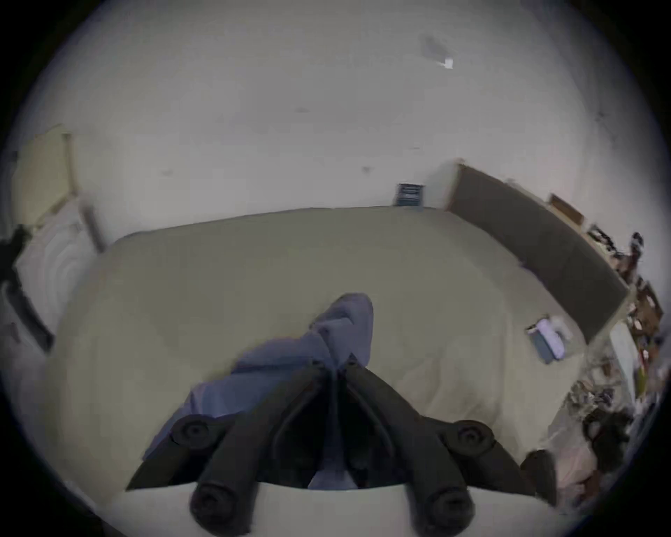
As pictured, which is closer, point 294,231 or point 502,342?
point 502,342

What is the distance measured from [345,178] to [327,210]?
202 mm

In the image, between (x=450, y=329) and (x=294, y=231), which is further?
(x=294, y=231)

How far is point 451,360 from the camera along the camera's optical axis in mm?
360

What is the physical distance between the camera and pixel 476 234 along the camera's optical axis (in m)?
0.804

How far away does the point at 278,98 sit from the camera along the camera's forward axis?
60.5 centimetres

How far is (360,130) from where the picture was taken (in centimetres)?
79.3

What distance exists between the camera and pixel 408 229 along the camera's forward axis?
0.813m

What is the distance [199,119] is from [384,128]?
86.2 cm

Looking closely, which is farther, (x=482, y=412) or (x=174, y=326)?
(x=174, y=326)

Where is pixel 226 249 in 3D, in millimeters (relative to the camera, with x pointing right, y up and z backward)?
(-380, 68, -623)

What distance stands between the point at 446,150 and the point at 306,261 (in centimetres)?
109.7

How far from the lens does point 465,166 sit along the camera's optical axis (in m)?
0.894

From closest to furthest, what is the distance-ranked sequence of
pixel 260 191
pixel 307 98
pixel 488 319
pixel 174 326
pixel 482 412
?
pixel 482 412, pixel 174 326, pixel 488 319, pixel 307 98, pixel 260 191

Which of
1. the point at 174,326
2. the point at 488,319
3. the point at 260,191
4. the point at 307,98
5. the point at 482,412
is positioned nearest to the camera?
the point at 482,412

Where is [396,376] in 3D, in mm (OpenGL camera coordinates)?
(116, -207, -336)

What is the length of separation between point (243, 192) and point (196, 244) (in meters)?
0.336

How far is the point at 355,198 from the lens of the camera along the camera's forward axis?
1.018 m

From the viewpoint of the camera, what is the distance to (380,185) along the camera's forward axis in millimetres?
1009

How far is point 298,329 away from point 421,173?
1.099m

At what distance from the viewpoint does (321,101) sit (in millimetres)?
664

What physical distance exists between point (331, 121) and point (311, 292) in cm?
76.5

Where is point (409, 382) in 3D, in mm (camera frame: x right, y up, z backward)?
(142, -218, -326)
